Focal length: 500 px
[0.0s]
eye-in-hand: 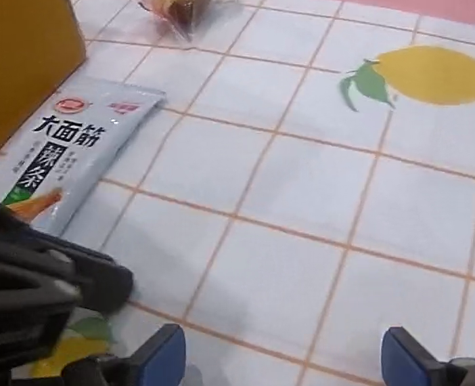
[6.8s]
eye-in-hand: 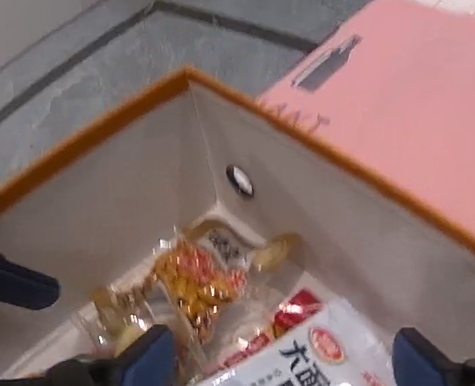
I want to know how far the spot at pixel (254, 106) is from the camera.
9.1 inches.
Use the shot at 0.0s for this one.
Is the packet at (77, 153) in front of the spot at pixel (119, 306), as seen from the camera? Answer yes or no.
No.
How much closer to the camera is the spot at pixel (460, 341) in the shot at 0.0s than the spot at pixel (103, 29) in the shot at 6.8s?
47.6 inches.
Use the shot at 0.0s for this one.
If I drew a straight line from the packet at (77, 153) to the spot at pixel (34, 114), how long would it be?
2.5 inches.
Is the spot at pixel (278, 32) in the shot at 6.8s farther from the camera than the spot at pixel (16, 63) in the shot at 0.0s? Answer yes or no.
Yes.
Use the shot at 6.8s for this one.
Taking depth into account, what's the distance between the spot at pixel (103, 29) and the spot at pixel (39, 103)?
12.9 inches.
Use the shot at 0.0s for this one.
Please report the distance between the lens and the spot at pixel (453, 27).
10.2 inches.
